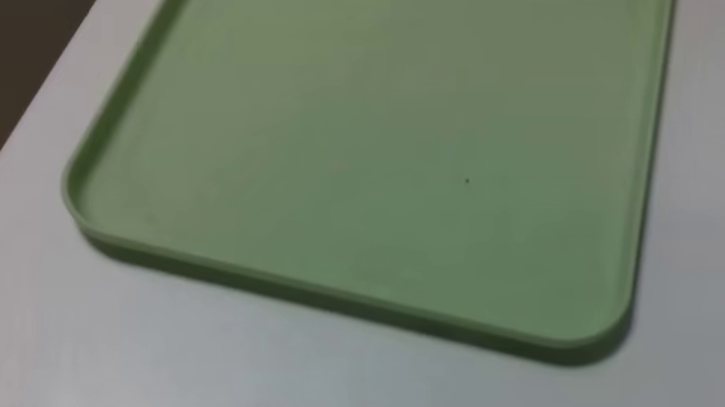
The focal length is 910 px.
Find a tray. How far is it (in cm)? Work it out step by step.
Position in the image: (382, 149)
Edges: (112, 94), (650, 170)
Apparent size = sqrt((650 - 112)^2 + (170 - 94)^2) = 543 px
True size: about 26.7 cm
Distance = focal length * true size / apparent size = 910 * 26.7 / 543 = 44.7 cm
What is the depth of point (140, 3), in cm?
49.8
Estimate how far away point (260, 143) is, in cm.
44.9
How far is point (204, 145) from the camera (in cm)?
44.5
